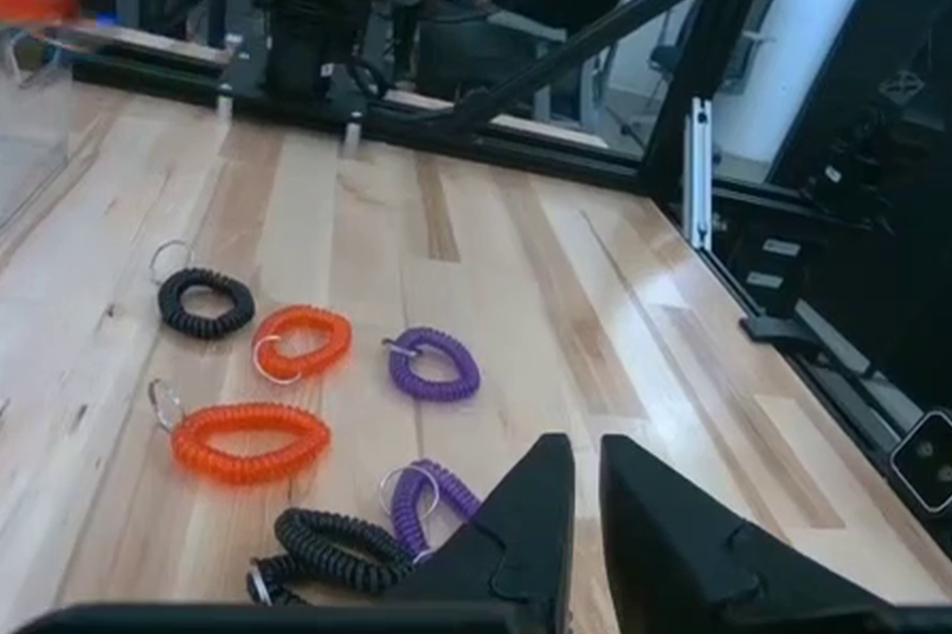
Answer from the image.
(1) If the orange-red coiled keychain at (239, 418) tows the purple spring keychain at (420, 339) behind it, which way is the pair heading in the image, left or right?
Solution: Left.
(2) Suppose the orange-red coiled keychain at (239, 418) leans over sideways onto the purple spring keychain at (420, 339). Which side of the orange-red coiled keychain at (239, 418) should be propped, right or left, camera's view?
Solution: Right.
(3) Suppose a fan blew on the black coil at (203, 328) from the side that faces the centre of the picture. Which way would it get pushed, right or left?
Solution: Left.
